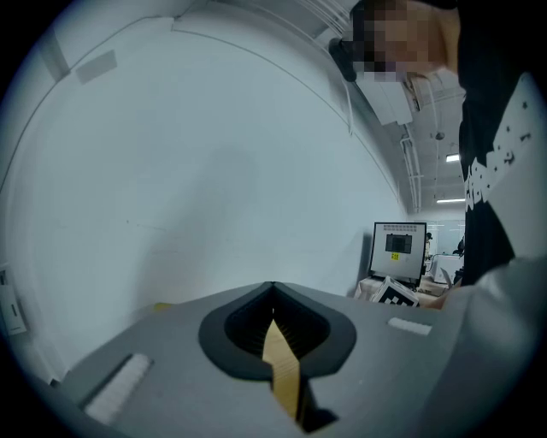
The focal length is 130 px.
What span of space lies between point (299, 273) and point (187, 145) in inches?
27.72

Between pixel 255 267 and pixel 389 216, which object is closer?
pixel 255 267

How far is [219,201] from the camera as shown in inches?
16.45

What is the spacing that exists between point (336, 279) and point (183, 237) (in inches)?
34.59

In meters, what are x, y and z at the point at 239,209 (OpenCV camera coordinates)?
(-0.120, -0.030, 0.453)

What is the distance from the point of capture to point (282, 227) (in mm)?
543

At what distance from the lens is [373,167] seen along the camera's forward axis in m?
1.263

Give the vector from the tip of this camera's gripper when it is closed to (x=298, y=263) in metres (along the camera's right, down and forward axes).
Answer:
(0.113, 0.162, 0.474)

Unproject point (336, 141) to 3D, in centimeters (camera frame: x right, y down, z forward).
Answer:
(46.5, -56.0, 81.5)

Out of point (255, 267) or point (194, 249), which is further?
point (255, 267)

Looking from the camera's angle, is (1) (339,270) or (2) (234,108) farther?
(1) (339,270)

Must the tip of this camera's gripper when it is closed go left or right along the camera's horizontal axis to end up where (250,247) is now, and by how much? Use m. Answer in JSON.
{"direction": "left", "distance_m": 0.091}

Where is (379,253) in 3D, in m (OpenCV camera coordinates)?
(0.830, 0.282, 0.817)

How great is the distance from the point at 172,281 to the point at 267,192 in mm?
470

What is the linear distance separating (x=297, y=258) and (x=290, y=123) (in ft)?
2.263

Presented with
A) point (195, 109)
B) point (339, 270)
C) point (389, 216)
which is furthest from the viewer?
point (389, 216)

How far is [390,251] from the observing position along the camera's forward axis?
0.756 m

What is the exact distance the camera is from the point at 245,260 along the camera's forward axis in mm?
457

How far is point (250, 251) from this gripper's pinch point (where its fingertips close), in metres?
0.377

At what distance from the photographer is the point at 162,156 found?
0.321 m

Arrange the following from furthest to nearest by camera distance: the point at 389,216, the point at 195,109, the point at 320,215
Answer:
the point at 389,216 → the point at 320,215 → the point at 195,109

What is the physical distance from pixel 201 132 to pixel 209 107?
0.130 metres

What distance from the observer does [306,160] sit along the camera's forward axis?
63.4cm

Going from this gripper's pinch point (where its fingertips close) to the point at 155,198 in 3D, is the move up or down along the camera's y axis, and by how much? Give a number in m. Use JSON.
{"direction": "up", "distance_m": 0.111}

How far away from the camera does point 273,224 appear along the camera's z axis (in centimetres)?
51.9

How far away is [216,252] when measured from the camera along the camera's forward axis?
407 mm

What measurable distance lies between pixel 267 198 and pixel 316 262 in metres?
0.428
